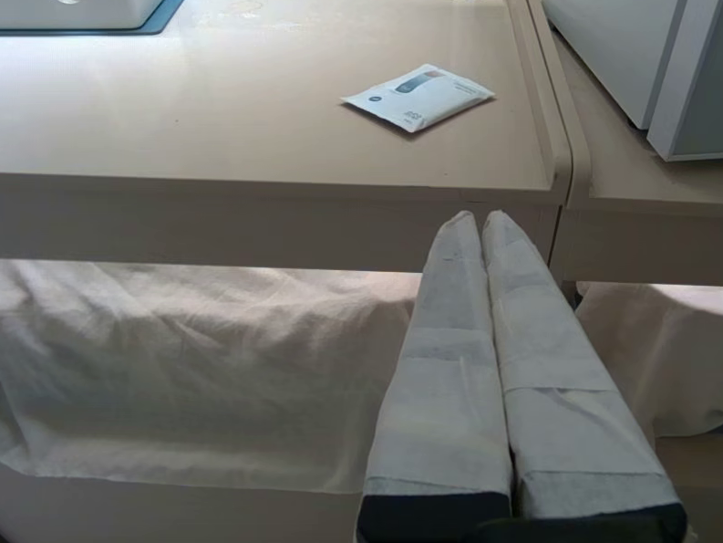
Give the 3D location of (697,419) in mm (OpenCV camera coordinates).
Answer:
(472, 208, 789)

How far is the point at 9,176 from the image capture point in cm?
51.6

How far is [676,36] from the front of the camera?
437mm

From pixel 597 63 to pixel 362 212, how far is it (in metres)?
0.301

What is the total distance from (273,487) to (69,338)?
0.345 meters

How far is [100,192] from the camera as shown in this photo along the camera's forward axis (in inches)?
20.28

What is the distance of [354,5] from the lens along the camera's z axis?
794 mm

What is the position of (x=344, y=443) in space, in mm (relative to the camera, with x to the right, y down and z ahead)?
(-22, 235, 824)

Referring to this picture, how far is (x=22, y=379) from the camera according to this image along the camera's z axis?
880 mm

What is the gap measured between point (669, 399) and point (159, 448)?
0.720 metres

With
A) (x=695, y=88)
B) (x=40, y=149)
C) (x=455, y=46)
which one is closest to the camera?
(x=695, y=88)

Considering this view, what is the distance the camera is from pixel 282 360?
80.5 centimetres

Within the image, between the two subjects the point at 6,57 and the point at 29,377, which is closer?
the point at 6,57

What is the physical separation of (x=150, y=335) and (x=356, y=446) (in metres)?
0.312

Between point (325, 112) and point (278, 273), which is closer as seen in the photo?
point (325, 112)

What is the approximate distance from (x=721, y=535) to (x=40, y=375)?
103.8 cm

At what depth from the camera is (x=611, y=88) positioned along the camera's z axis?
1.834 feet

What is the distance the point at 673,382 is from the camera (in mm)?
757

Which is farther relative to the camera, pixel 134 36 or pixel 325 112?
pixel 134 36

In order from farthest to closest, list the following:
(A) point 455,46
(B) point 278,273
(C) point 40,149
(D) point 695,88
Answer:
1. (B) point 278,273
2. (A) point 455,46
3. (C) point 40,149
4. (D) point 695,88

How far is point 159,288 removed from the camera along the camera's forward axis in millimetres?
852

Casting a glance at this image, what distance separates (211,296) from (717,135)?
639 mm

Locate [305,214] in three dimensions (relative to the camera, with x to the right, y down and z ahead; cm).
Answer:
(-4.6, -4.9, 50.9)
